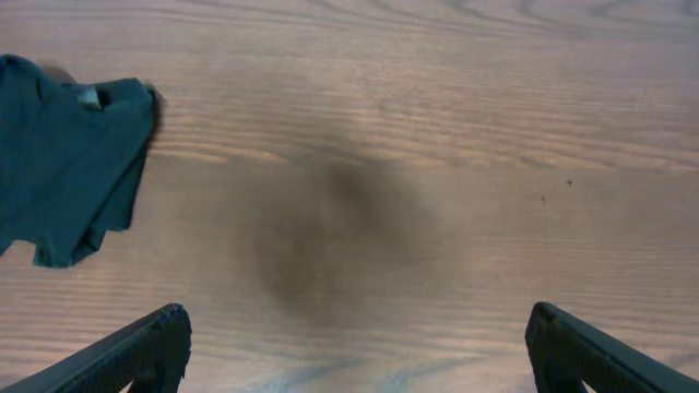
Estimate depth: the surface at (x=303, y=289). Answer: approximately 30.7 centimetres
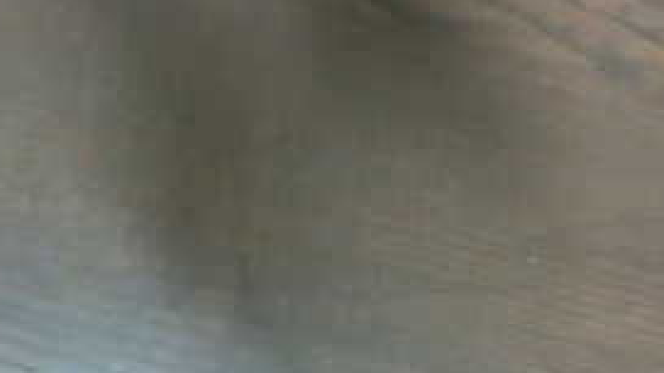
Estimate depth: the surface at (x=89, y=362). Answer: approximately 27.5 centimetres
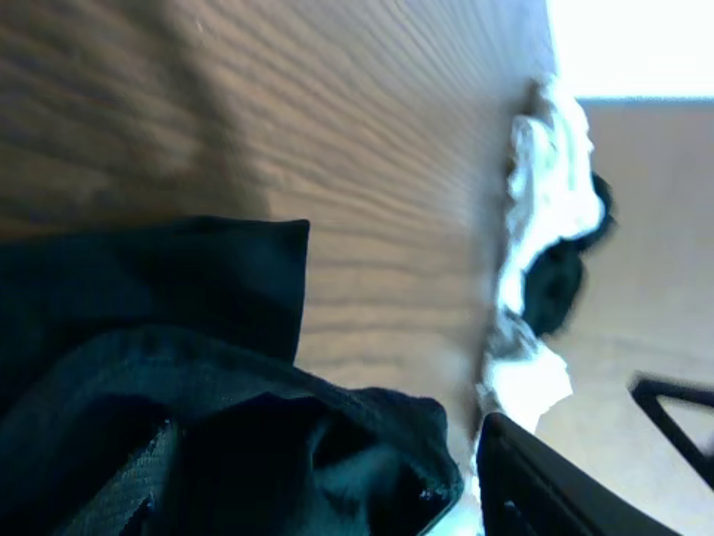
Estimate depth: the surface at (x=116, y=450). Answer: approximately 7.1 centimetres
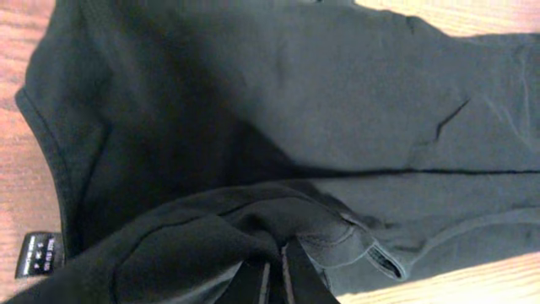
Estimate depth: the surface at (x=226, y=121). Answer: approximately 16.9 centimetres
